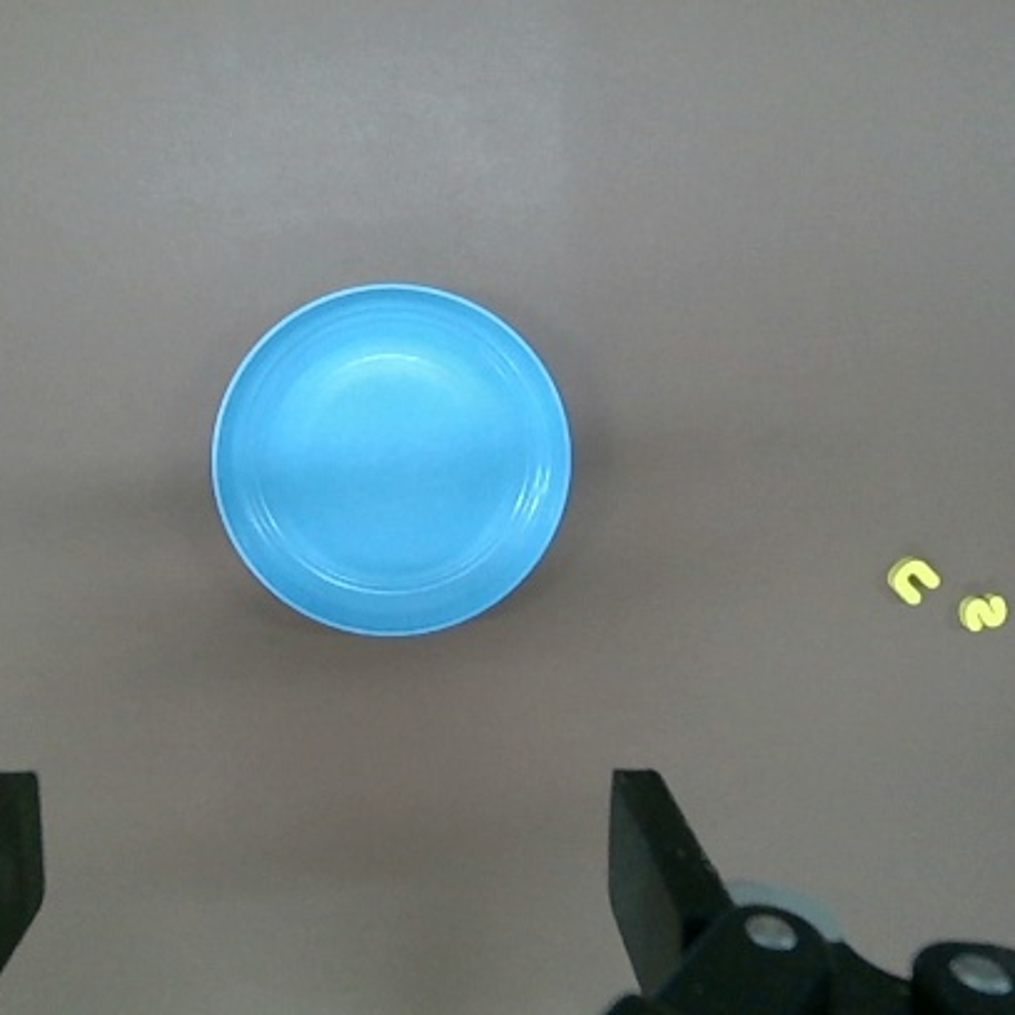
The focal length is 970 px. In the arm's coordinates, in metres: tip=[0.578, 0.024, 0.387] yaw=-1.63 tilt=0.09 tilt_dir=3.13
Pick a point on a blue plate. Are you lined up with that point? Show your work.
Blue plate: at (390, 465)
Where the gripper would land: (368, 414)
Gap right in the image ≈ 0.012 m
Gap up in the image ≈ -0.029 m
Image right, in the arm's axes = (cos(yaw), sin(yaw)) = (cos(-1.63), sin(-1.63)) = (-0.059, -0.998)
Image up, in the arm's axes = (-sin(yaw), cos(yaw)) = (0.998, -0.059)
Move = gap right × image right + gap up × image up = 0.012 × (-0.059, -0.998) + (-0.029) × (0.998, -0.059) = (-0.030, -0.010) m
Goal = tip + move = (0.578, 0.024) + (-0.030, -0.010) = (0.548, 0.014) m
Distance to move = √((-0.030)² + (-0.010)²) = 0.032 m
Lined up (within 0.02 m)? 0.032 ≥ 0.02, so no
